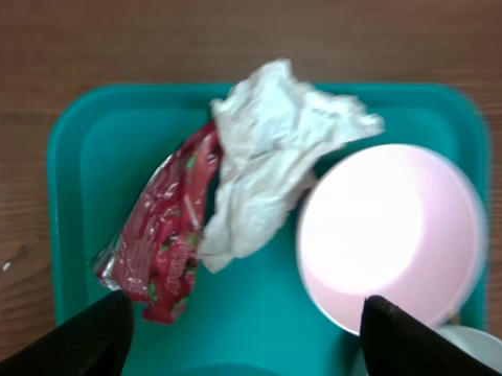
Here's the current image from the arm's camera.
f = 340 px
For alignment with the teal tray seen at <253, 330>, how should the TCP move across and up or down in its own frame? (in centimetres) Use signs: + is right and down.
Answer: (0.4, 13.1)
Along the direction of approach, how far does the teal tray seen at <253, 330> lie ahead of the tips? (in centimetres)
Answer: 10.7
